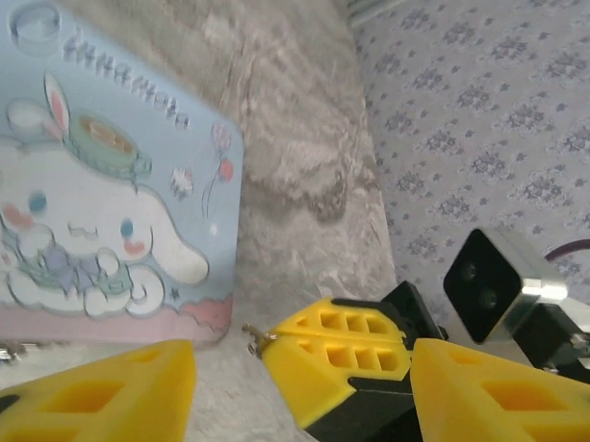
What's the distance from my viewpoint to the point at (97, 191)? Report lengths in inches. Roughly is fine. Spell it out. Six inches
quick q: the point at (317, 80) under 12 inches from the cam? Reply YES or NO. NO
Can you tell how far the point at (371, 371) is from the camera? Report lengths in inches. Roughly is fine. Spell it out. Six inches
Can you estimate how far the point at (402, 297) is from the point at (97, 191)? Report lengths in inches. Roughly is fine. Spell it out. Six inches
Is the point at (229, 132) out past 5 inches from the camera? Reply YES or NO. YES
